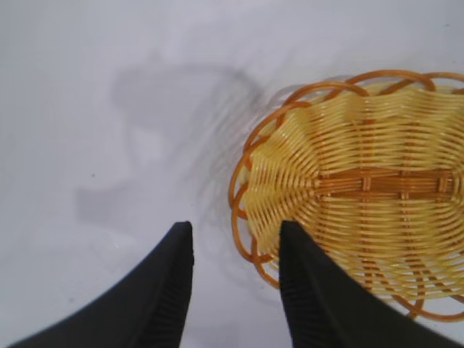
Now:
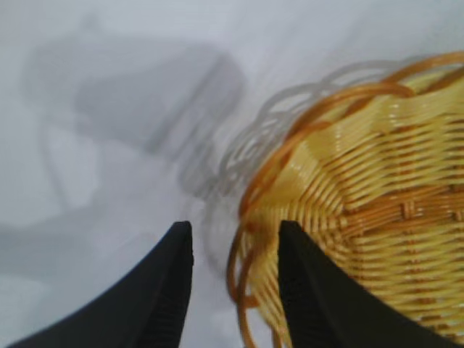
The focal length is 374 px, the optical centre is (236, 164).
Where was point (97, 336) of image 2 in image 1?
on the gripper
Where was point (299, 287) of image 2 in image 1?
on the gripper
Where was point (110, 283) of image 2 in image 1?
[156, 227]
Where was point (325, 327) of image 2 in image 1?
on the gripper
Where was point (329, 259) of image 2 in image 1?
on the gripper
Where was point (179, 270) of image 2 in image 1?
on the gripper
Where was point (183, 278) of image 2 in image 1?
on the gripper
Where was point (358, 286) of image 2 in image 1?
on the gripper
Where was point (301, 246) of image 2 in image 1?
on the gripper
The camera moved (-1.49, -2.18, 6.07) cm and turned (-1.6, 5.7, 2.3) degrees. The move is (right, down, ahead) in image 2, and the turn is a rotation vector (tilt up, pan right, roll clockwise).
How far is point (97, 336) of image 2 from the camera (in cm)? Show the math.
Same point in image 1: it moves with the camera, so can't triangulate
Estimated depth ≈ 6.3 cm
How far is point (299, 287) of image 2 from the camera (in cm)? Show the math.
Same point in image 1: it moves with the camera, so can't triangulate
Estimated depth ≈ 9.4 cm
